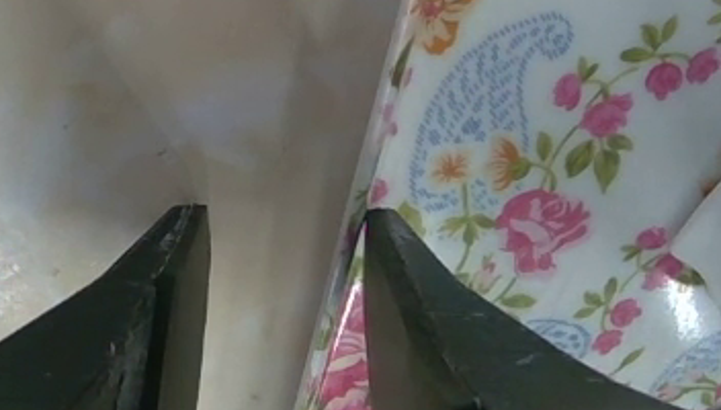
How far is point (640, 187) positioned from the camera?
6.91 inches

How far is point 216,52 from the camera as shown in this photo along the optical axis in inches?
5.24

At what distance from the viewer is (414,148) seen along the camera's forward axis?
155 millimetres

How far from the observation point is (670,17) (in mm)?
156

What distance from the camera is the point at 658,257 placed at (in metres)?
0.19

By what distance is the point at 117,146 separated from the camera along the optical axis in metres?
0.14

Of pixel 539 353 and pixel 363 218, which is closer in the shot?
pixel 539 353

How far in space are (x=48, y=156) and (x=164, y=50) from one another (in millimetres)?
25

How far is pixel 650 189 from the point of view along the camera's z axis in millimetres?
176

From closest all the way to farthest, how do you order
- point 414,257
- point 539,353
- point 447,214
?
point 539,353
point 414,257
point 447,214

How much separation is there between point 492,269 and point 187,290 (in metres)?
0.08

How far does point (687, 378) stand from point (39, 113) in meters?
0.16

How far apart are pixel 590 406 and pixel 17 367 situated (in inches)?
1.95

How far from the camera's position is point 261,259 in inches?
6.19

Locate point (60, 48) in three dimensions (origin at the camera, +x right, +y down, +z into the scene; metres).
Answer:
(-0.044, -0.023, 0.125)

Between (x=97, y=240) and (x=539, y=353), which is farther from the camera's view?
(x=97, y=240)

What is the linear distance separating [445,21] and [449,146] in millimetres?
24

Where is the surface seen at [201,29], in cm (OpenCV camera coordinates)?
(-2.4, -2.6, 13.0)

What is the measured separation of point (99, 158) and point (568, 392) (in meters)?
0.09

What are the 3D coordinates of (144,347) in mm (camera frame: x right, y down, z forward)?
(-22, 14, 90)

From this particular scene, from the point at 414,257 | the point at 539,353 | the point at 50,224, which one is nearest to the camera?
the point at 539,353

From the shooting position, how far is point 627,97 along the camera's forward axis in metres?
0.16
